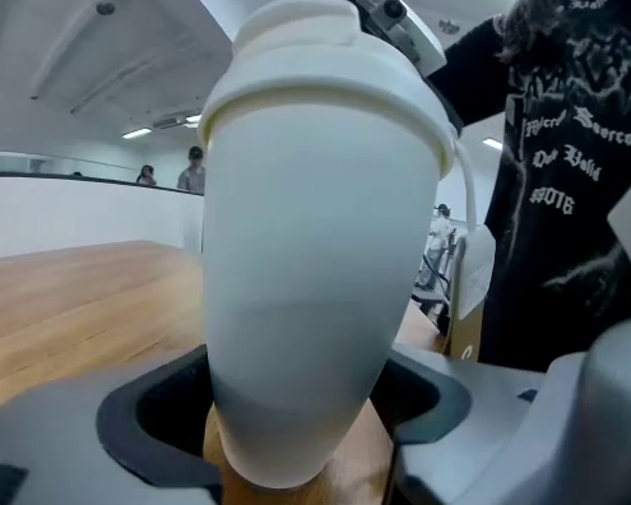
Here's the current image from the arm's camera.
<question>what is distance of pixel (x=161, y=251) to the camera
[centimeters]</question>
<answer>Maybe 52.1 centimeters.</answer>
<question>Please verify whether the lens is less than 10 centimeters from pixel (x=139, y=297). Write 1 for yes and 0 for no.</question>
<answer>0</answer>
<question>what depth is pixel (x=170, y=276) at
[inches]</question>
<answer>Roughly 13.6 inches from the viewpoint.</answer>
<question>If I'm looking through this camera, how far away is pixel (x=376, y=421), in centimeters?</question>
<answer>12.8 centimeters from the camera.</answer>
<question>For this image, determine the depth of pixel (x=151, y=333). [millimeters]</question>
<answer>Roughly 167 millimeters from the viewpoint.</answer>
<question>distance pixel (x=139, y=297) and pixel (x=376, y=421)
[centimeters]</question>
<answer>It comes to 35.4 centimeters.</answer>
